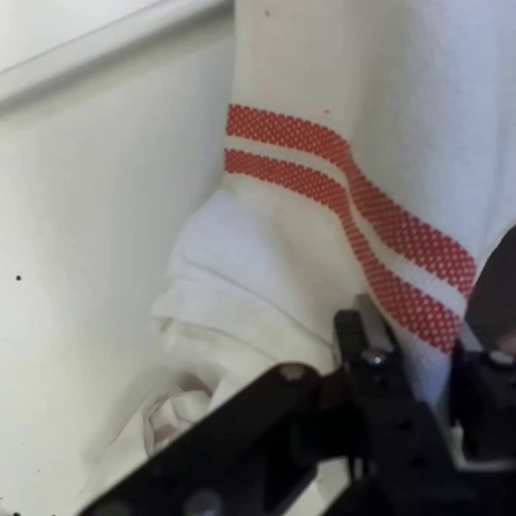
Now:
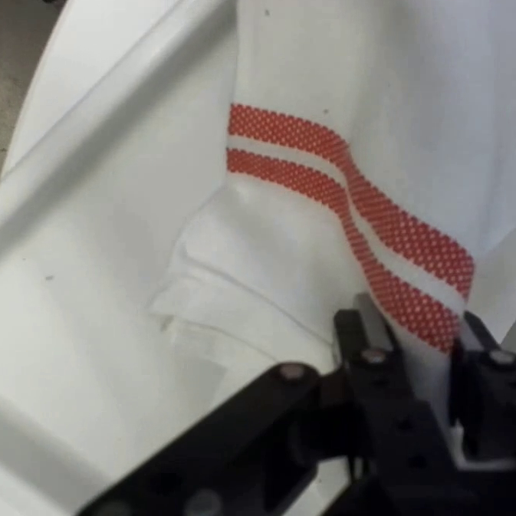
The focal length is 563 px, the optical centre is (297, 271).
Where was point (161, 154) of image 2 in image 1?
[7, 149]
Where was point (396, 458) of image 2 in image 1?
on the gripper
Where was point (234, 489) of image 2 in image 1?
on the gripper
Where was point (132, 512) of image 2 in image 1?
on the gripper
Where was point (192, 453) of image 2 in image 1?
on the gripper
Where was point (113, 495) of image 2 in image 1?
on the gripper
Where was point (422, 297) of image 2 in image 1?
moved
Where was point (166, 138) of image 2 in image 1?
[15, 138]
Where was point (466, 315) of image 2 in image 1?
on the gripper
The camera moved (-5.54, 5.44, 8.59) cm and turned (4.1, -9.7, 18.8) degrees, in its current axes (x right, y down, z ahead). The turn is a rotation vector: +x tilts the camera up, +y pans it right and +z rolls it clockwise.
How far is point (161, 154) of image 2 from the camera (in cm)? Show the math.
Match in image 1: (7, 149)
Lens distortion: small
Without the rotation = (7, 149) rotated by (-4.1, 9.7, -18.8) degrees = (104, 274)
Shift in y = 274 - 154 = 120 px
Pixels from centre = 274 - 271 = 3 px
Depth = (focal length · move down - pixels from centre · move ahead) / shift = (563 · 5.44 - 3 · 8.59) / 120 = (3062.72 - 25.77) / 120 = 3036.95 / 120 = 25.3 cm
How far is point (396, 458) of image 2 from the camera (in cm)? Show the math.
Match in image 1: it moves with the camera, so can't triangulate
Depth by eye ≈ 9.0 cm
